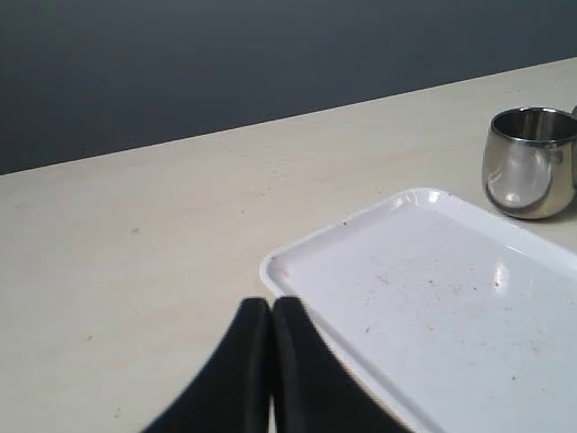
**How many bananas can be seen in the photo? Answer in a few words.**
None at all

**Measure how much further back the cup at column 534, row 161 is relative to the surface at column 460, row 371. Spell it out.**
ninety-eight millimetres

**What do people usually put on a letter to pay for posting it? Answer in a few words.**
A postage stamp

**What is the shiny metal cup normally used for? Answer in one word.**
Drinking

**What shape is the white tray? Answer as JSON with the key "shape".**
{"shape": "rectangle with rounded corners"}

